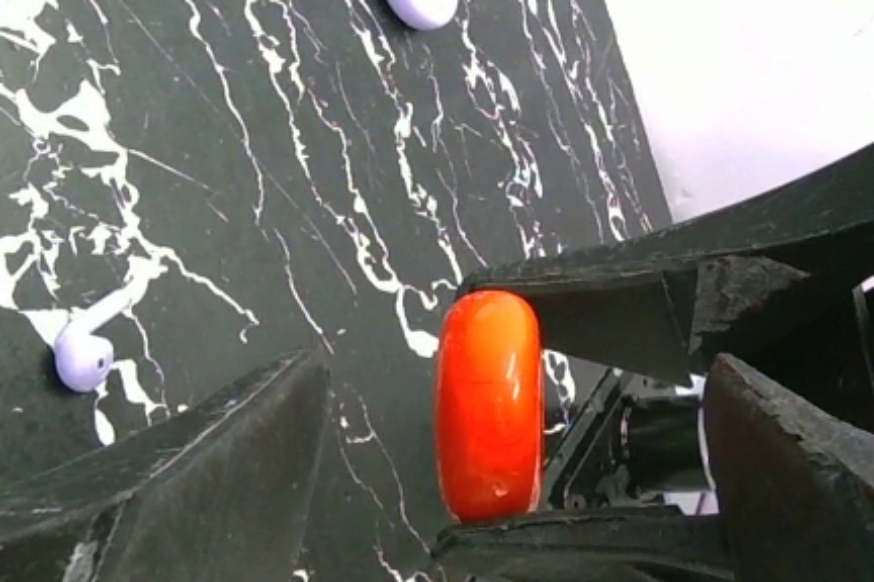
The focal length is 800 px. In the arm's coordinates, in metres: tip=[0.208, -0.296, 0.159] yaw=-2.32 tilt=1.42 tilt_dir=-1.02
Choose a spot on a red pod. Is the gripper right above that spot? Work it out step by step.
Red pod: at (490, 352)
Where the gripper would land: (509, 368)
Error right in the picture ≈ -0.004 m
Error up in the picture ≈ 0.003 m
Picture right, in the arm's axes = (cos(yaw), sin(yaw)) = (cos(-2.32), sin(-2.32)) = (-0.681, -0.732)
Picture up, in the arm's axes = (-sin(yaw), cos(yaw)) = (0.732, -0.681)
Move = error right × picture right + error up × picture up = -0.004 × (-0.681, -0.732) + 0.003 × (0.732, -0.681) = (0.005, 0.001) m
Goal = tip + move = (0.208, -0.296) + (0.005, 0.001) = (0.213, -0.295) m
Length of the move = √(0.005² + 0.001²) = 0.005 m
Lined up (within 0.02 m)? 0.005 < 0.02, so yes
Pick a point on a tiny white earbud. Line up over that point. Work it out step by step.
Tiny white earbud: at (81, 354)
Where the gripper would land: (509, 368)
Error right in the picture ≈ -0.005 m
Error up in the picture ≈ 0.020 m
Picture right, in the arm's axes = (cos(yaw), sin(yaw)) = (cos(-2.32), sin(-2.32)) = (-0.681, -0.732)
Picture up, in the arm's axes = (-sin(yaw), cos(yaw)) = (0.732, -0.681)
Move = error right × picture right + error up × picture up = -0.005 × (-0.681, -0.732) + 0.020 × (0.732, -0.681) = (0.018, -0.010) m
Goal = tip + move = (0.208, -0.296) + (0.018, -0.010) = (0.226, -0.306) m
Length of the move = √(0.018² + (-0.010)²) = 0.021 m
Lined up to begin with (within 0.02 m)? 0.021 ≥ 0.02, so no
